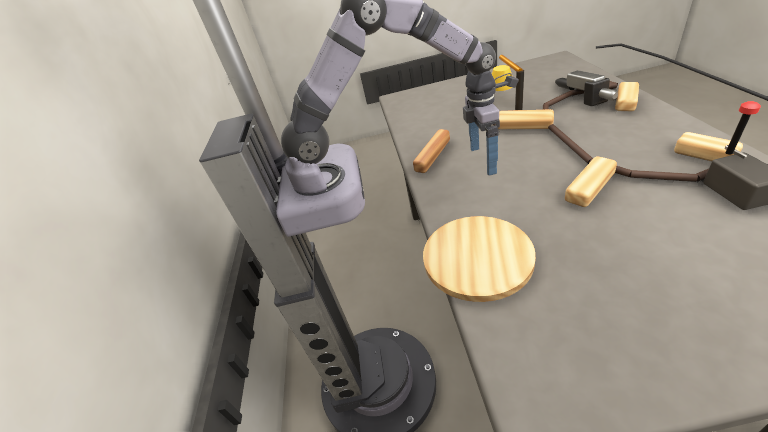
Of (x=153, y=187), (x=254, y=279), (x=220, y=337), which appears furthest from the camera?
(x=254, y=279)

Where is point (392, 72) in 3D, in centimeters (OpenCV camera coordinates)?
(6.7, -113.3, 293.9)

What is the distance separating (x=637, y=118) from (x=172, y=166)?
158.5cm

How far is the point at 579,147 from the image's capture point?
1.215 meters

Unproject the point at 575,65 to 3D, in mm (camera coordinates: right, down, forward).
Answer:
(903, -709, 1755)

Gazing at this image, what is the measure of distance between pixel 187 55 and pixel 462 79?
1.247 metres

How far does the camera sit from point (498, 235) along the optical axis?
38.72 inches

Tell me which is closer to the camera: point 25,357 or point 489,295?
point 25,357

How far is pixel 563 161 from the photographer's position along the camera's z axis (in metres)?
1.216

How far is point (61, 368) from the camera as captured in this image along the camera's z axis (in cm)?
65.7

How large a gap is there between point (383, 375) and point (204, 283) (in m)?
0.737

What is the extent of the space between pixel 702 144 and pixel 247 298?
1.536 m

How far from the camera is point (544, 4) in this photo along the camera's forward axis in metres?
2.815

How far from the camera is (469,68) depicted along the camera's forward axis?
87.6 centimetres

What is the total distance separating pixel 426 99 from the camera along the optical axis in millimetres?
1786

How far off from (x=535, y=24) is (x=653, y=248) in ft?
8.525

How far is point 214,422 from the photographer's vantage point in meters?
0.982

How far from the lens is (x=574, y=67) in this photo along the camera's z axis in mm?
1741

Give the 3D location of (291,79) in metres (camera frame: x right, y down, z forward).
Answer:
(-0.719, -1.060, 2.893)

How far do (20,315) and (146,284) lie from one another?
0.315m

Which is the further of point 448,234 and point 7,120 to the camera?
point 448,234

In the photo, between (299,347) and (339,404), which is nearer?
(339,404)

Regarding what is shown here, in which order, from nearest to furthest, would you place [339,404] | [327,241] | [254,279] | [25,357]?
[25,357], [339,404], [254,279], [327,241]
